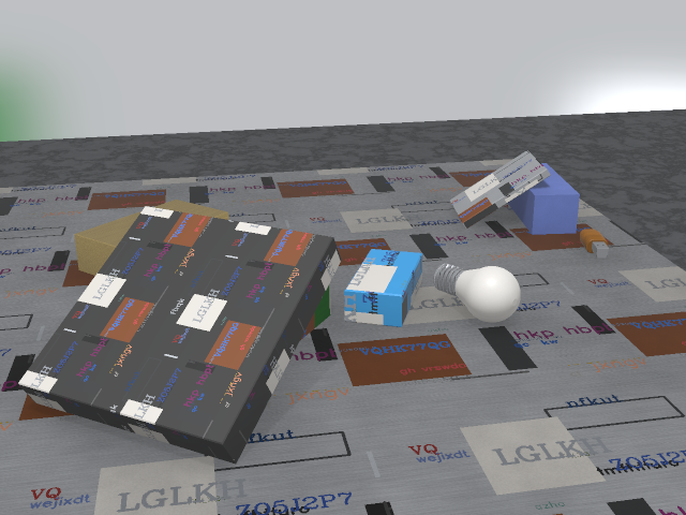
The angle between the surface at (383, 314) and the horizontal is 90°.
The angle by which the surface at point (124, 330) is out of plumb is 60°.
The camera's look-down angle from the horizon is 22°.
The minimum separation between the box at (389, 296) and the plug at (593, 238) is 12.4 cm.
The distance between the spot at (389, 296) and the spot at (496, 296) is 5.8 cm.
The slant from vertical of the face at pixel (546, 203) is 0°.
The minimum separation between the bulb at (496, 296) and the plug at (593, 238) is 10.8 cm.
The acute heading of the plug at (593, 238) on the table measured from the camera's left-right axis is 89°.
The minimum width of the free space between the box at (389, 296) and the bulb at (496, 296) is 1.2 cm.
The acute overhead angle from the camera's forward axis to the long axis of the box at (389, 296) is 15°.
